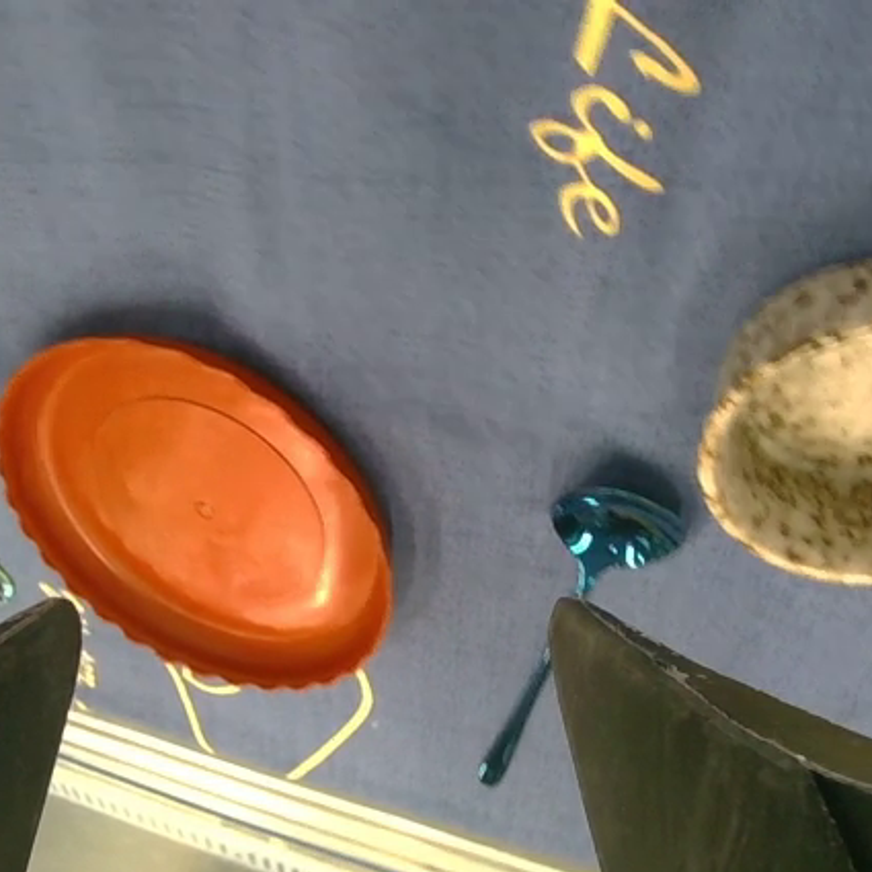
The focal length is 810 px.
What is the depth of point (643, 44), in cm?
17.2
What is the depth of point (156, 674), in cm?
42.9
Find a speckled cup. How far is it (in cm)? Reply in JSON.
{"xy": [846, 440], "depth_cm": 21.0}
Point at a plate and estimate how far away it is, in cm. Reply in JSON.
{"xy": [193, 503], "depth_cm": 32.6}
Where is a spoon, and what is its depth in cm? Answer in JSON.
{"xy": [612, 528], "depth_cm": 24.6}
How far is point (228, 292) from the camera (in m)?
0.254
